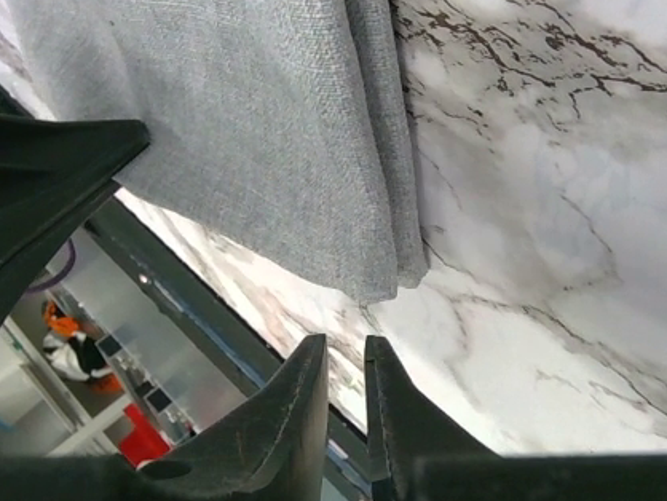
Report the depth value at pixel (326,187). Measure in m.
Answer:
Roughly 0.166 metres.
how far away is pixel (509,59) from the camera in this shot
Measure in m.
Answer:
Somewhere near 0.123 metres.
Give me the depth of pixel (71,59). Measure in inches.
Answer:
Depth: 10.8 inches.
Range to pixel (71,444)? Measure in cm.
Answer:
It's 204.2 centimetres away.
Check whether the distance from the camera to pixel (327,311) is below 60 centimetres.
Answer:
yes
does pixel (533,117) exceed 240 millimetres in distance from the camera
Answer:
no
